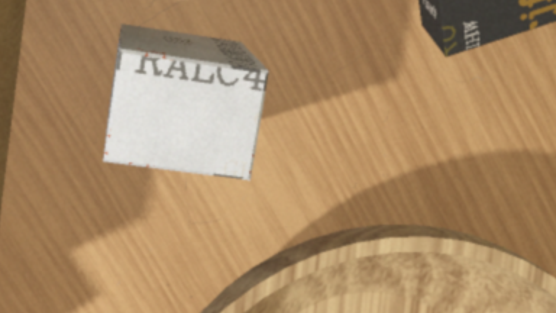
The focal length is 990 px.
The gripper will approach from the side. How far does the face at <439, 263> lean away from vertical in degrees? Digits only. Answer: 46
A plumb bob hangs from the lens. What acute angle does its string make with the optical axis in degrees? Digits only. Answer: 16
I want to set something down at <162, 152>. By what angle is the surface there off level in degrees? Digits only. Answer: 0
